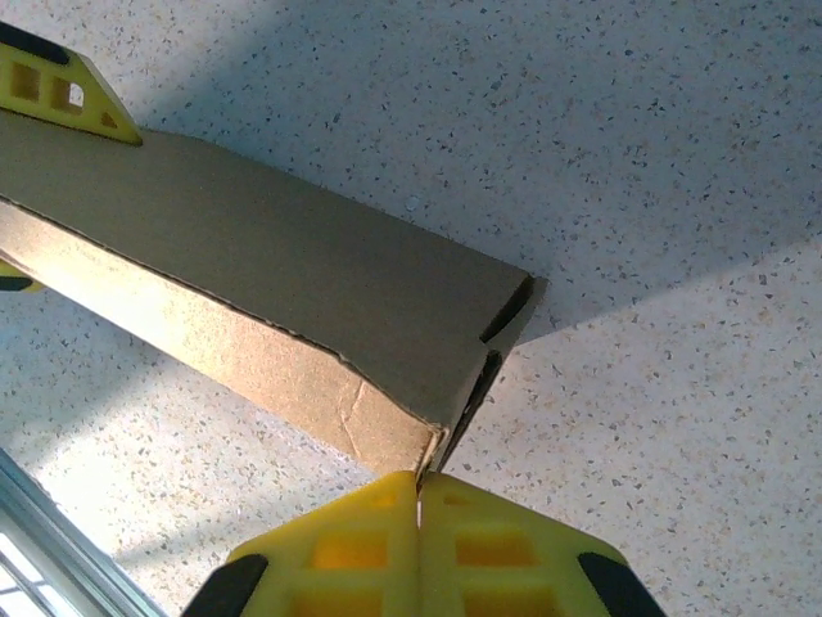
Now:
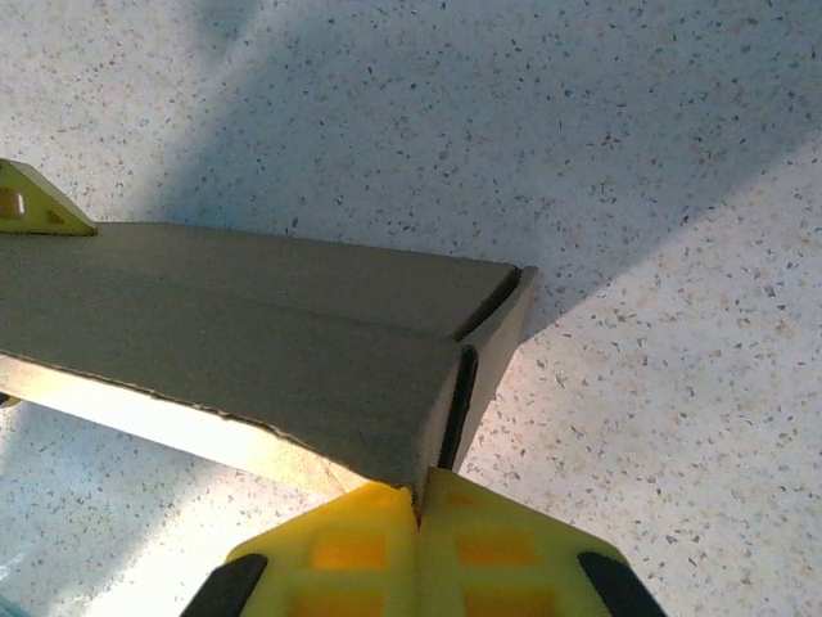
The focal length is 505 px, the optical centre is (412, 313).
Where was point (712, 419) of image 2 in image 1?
[680, 383]
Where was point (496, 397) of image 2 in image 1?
hidden
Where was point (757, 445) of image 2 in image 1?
[713, 414]
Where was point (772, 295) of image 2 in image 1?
[764, 283]
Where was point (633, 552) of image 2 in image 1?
[580, 487]
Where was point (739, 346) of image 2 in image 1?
[722, 323]
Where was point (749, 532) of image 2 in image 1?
[686, 489]
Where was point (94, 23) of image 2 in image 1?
out of view
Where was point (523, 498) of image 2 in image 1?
[492, 420]
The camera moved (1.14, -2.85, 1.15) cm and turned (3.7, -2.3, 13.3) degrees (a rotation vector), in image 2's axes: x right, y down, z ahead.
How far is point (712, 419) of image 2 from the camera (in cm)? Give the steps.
In image 1: (680, 383)
Lens distortion: small
Without the rotation = (680, 383) rotated by (-3.7, 2.3, -13.3) degrees = (722, 350)
Parallax in y = 350 - 419 = -69 px
Pixels from centre = 350 - 313 = 37 px
Depth = (focal length * move down - pixels from centre * move ahead) / parallax = (505 * (-2.85) - 37 * 1.15) / (-69) = (-1439.25 - 42.55) / (-69) = -1481.8 / (-69) = 21.5 cm
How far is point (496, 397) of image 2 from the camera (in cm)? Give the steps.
In image 1: hidden, so can't triangulate
Estimated depth: about 23.8 cm
